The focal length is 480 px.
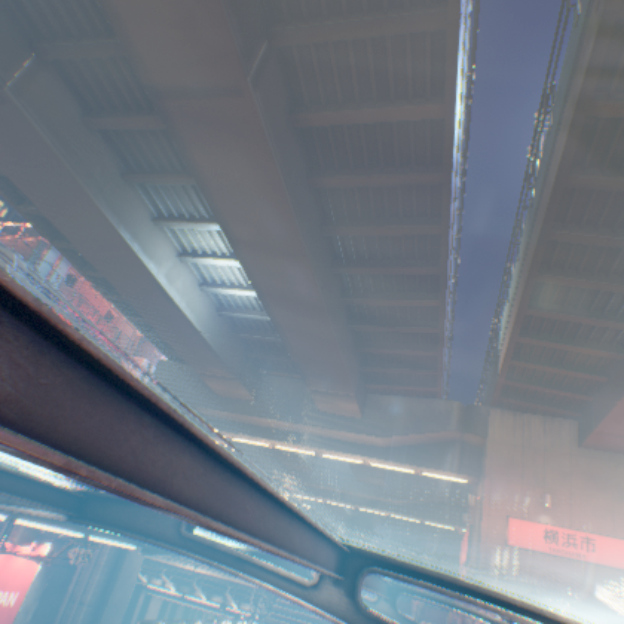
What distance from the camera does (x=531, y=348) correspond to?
55.2ft

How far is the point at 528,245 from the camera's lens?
13.6 m

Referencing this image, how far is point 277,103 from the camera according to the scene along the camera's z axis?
974 cm

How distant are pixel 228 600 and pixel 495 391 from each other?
1785 cm

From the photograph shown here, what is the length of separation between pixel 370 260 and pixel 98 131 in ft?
26.7

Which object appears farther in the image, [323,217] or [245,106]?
[323,217]

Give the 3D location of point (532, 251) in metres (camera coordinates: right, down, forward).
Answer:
(5.86, -1.57, 12.45)

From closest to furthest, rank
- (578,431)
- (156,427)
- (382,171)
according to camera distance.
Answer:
(156,427), (382,171), (578,431)

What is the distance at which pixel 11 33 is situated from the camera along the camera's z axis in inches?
400

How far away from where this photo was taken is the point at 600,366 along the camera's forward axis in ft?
53.7

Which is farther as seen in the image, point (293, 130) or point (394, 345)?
point (394, 345)

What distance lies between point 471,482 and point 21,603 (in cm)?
1979

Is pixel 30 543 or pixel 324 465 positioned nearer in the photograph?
pixel 30 543

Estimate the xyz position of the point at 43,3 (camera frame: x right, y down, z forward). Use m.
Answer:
(-5.33, -6.13, 9.94)

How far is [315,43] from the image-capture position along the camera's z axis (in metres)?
8.95

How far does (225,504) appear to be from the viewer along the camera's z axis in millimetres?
2379

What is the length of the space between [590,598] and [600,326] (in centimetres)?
1003

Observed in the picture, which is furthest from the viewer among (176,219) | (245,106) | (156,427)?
(176,219)

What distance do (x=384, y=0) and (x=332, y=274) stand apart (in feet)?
25.2

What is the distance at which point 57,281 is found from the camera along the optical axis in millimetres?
40382

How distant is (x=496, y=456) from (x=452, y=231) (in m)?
10.6

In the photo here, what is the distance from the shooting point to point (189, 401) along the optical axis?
79.8 ft

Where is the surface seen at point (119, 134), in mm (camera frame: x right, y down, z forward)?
(-4939, -4549, 12650)
